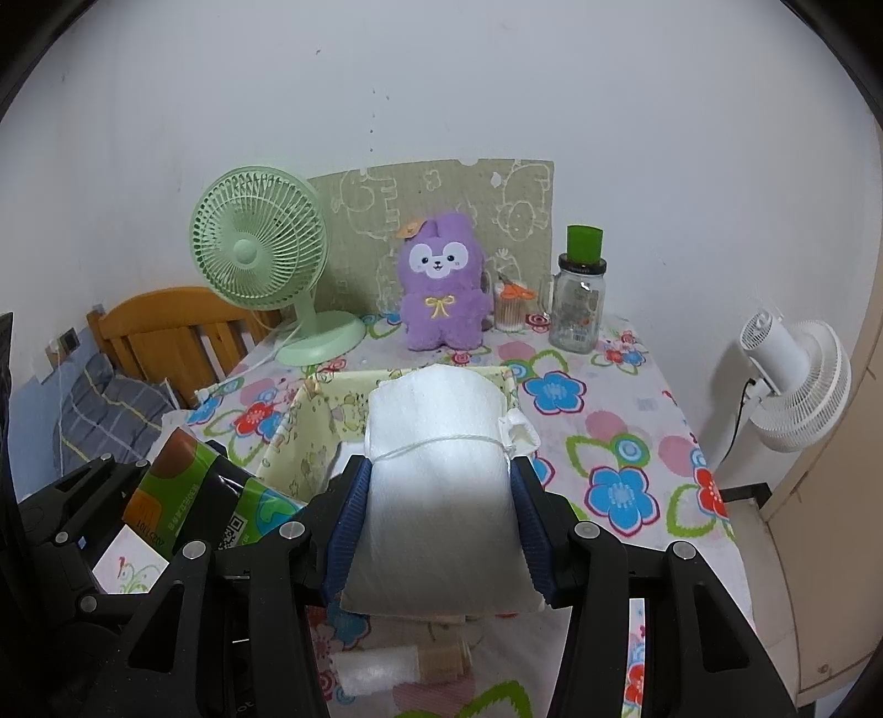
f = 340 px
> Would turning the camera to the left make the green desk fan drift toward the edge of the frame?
No.
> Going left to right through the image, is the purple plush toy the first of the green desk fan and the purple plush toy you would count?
No.
